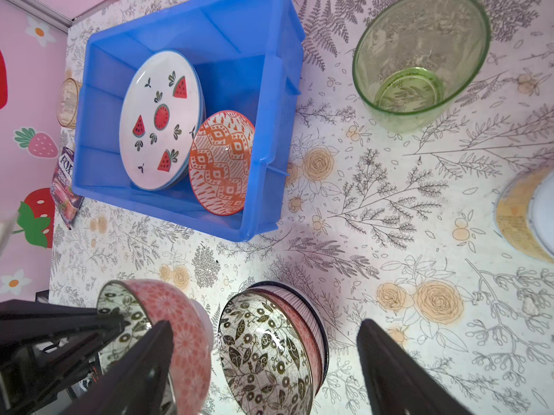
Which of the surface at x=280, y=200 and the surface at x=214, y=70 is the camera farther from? The surface at x=214, y=70.
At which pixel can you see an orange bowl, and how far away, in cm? x=222, y=162, 32.6 cm
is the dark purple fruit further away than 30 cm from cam There isn't a dark purple fruit in this view.
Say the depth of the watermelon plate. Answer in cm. 36.8 cm.
